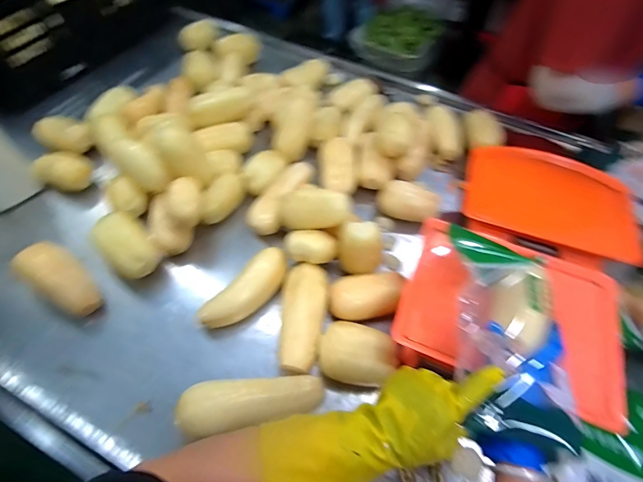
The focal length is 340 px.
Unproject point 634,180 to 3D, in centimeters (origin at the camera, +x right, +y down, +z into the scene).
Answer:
(69.1, -13.3, 76.0)

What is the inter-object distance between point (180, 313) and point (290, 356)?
21.9 cm

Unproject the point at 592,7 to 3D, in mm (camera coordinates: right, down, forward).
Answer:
(488, -422, 622)

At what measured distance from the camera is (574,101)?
0.735m

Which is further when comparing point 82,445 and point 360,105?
point 360,105

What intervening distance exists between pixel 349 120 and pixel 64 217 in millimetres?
653

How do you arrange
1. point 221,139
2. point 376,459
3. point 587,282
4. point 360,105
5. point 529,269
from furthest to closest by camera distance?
point 360,105 → point 221,139 → point 587,282 → point 529,269 → point 376,459

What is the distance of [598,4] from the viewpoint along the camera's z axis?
615 millimetres

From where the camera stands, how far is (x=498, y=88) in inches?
33.34

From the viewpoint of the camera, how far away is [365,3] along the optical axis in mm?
2035

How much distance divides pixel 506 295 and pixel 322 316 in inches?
10.75

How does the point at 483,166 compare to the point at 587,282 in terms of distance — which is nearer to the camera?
the point at 587,282

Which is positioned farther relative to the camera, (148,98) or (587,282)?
(148,98)

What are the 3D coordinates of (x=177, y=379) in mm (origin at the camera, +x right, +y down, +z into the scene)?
(-230, 222, 552)

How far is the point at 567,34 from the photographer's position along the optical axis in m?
0.664

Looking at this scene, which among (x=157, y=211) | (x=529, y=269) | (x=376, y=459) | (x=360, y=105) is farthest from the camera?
(x=360, y=105)

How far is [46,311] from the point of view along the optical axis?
1.971 feet

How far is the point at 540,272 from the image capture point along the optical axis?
451 mm

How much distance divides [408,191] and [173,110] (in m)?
0.609

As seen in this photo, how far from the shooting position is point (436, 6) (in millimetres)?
1873

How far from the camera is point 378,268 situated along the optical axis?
634 mm

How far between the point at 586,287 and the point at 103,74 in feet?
3.983
